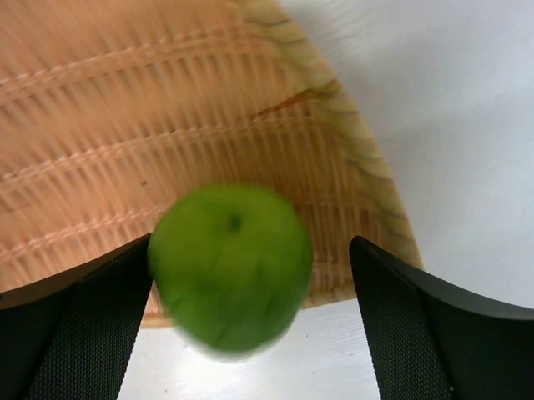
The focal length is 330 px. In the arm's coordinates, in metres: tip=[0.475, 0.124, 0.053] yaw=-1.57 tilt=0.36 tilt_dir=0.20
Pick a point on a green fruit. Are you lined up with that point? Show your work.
Green fruit: pixel (230, 247)
Spot straight below the gripper: (253, 241)
Offset right in the image ≈ -0.005 m
Offset up in the image ≈ 0.018 m
Image right, in the arm's axes = (cos(yaw), sin(yaw)) = (cos(-1.57), sin(-1.57)) = (0.001, -1.000)
Image up, in the arm's axes = (-sin(yaw), cos(yaw)) = (1.000, 0.001)
Move = offset right × image right + offset up × image up = -0.005 × (0.001, -1.000) + 0.018 × (1.000, 0.001) = (0.018, 0.005) m
Goal = tip + move = (0.475, 0.124) + (0.018, 0.005) = (0.493, 0.129) m
Distance to move = √(0.018² + 0.005²) = 0.019 m
Lined up (within 0.02 m)? 0.019 < 0.02, so yes
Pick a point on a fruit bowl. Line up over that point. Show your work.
Fruit bowl: pixel (138, 103)
Spot straight below the gripper: (253, 241)
Offset right in the image ≈ -0.052 m
Offset up in the image ≈ 0.056 m
Image right, in the arm's axes = (cos(yaw), sin(yaw)) = (cos(-1.57), sin(-1.57)) = (0.001, -1.000)
Image up, in the arm's axes = (-sin(yaw), cos(yaw)) = (1.000, 0.001)
Move = offset right × image right + offset up × image up = -0.052 × (0.001, -1.000) + 0.056 × (1.000, 0.001) = (0.056, 0.052) m
Goal = tip + move = (0.475, 0.124) + (0.056, 0.052) = (0.531, 0.176) m
Distance to move = √(0.056² + 0.052²) = 0.076 m
Already lined up (within 0.02 m)? 0.076 ≥ 0.02, so no
